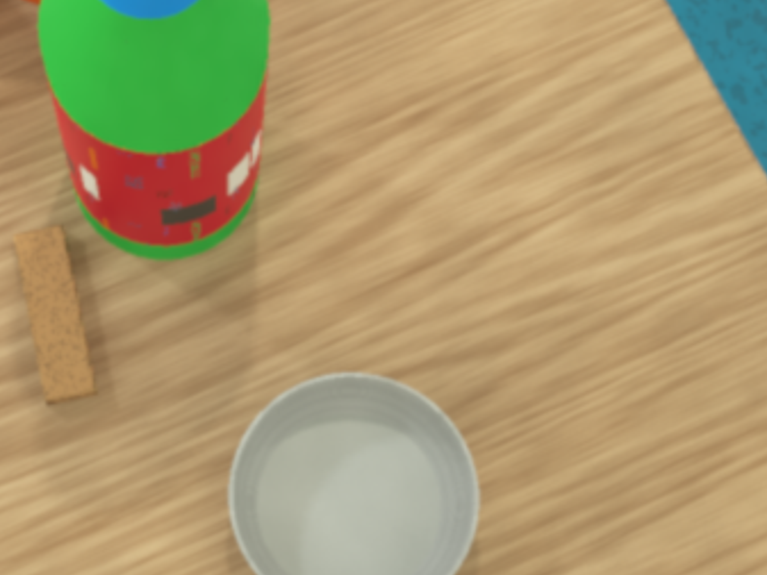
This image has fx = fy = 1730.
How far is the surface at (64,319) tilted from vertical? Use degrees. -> 90°
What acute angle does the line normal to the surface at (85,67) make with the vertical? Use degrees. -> 64°
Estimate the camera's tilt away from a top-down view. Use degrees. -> 16°
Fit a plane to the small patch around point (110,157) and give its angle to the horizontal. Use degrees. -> 90°
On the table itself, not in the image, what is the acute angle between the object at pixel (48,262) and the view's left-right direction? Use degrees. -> 76°
